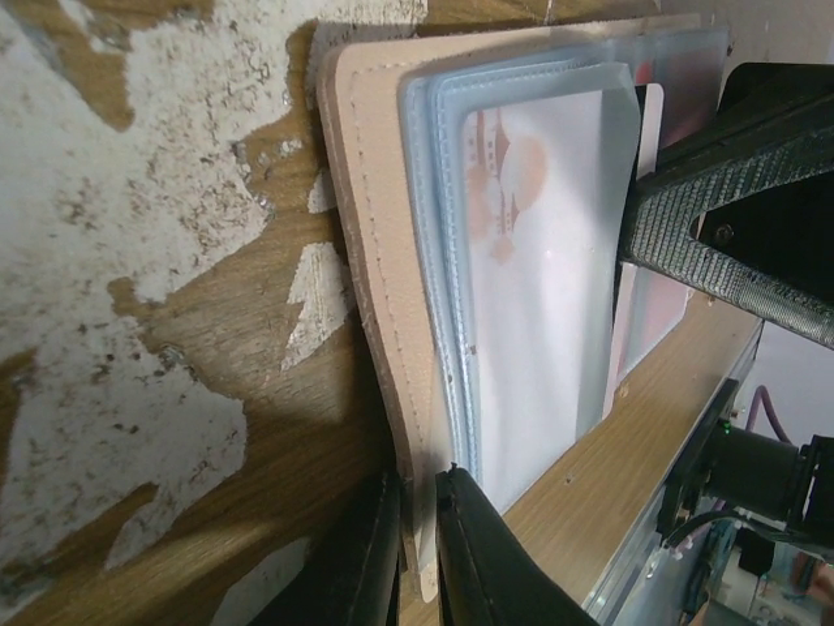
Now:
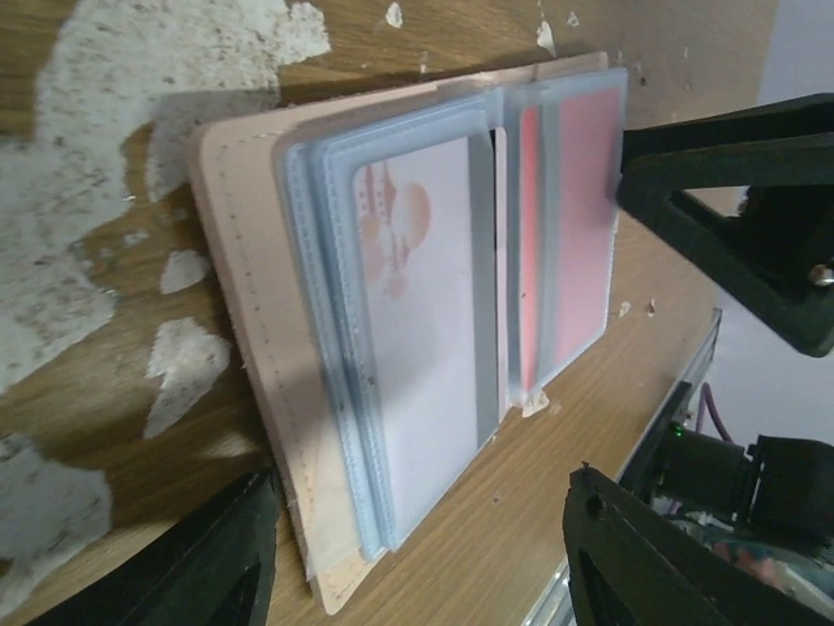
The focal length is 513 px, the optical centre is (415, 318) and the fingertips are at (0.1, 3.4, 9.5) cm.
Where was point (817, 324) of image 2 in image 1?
out of view
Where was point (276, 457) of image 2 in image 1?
[392, 425]
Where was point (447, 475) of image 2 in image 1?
[539, 464]
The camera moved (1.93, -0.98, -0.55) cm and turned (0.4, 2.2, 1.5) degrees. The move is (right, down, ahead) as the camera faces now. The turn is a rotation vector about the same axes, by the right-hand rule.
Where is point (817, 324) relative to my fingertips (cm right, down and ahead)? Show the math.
Same point in image 1: out of view, so can't triangulate
Estimated depth ≈ 14.9 cm
Right of the camera ≈ 11.9 cm
Down from the camera ≈ 0.2 cm
Offset = (right, down, depth) - fingertips = (11.9, 0.2, 14.9) - (0.1, 3.4, 9.5) = (11.8, -3.2, 5.4) cm
Between the fingers? no
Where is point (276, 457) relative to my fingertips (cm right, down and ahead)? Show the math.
Same point in image 1: (392, 425)
Lens distortion: small
Without the rotation = (392, 425) rotated by (-0.4, -2.2, -1.5) degrees = (375, 430)
Shift in x = 375 - 276 = 99 px
Pixels from centre = 375 - 415 = -40 px
Depth = (focal length · move right - pixels from centre · move ahead) / shift = (513 · 1.93 - (-40) · (-0.55)) / 99 = (990.09 - 22) / 99 = 968.09 / 99 = 9.8 cm
Right of the camera = (x - centre x) · depth / focal length = (276 - 415) · 9.8 / 513 = -2.7 cm
Down from the camera = (y - centre y) · depth / focal length = (457 - 318) · 9.8 / 513 = 2.7 cm
Offset = (right, down, depth) - fingertips = (-2.7, 2.7, 9.8) - (0.1, 3.4, 9.5) = (-2.8, -0.7, 0.3) cm
Between the fingers? maybe
